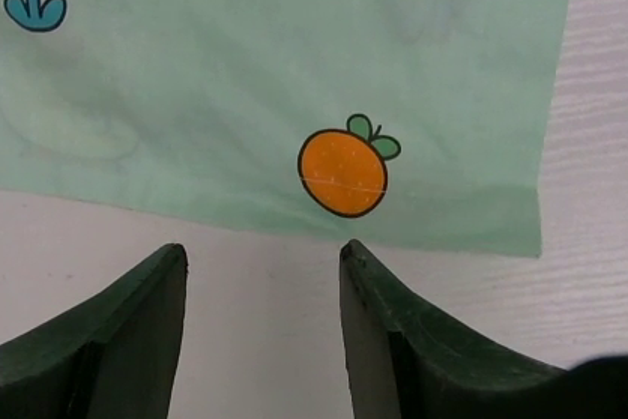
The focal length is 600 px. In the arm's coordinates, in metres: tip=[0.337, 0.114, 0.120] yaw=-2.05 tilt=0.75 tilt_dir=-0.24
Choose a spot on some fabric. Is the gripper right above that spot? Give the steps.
Fabric: at (277, 23)
Where the gripper would land: (318, 191)
Error right in the image ≈ -0.016 m
Error up in the image ≈ 0.065 m
Image right, in the arm's axes = (cos(yaw), sin(yaw)) = (cos(-2.05), sin(-2.05)) = (-0.461, -0.887)
Image up, in the arm's axes = (-sin(yaw), cos(yaw)) = (0.887, -0.461)
Move = error right × image right + error up × image up = -0.016 × (-0.461, -0.887) + 0.065 × (0.887, -0.461) = (0.065, -0.016) m
New position = tip + move = (0.337, 0.114) + (0.065, -0.016) = (0.402, 0.098) m
Distance to move = √(0.065² + (-0.016)²) = 0.067 m
Lined up (within 0.02 m)? 0.067 ≥ 0.02, so no
